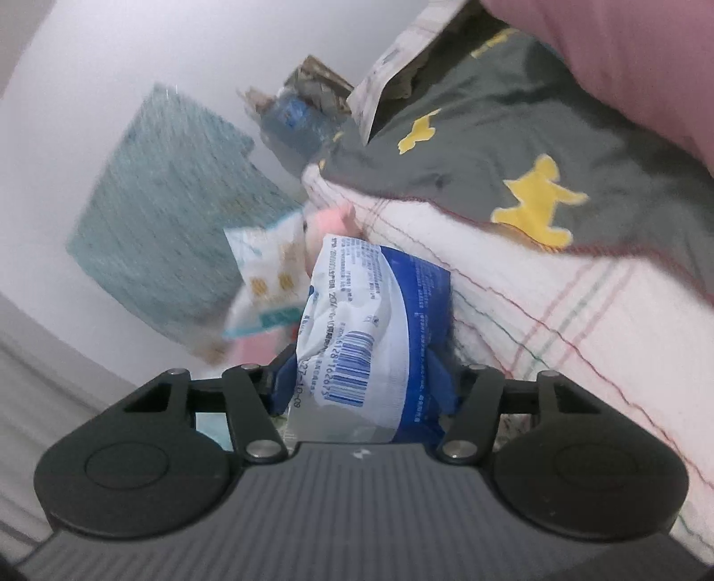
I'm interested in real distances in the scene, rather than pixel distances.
Measured point to point, the point at <99, 391> and the point at <413, 90> are 2.00 m apart.
The point at <413, 90> is at a depth of 0.44 m.
The distance between the lens and the point at <152, 307> is 1.84 m.
The point at <99, 391> sits 1.34 m from the camera.
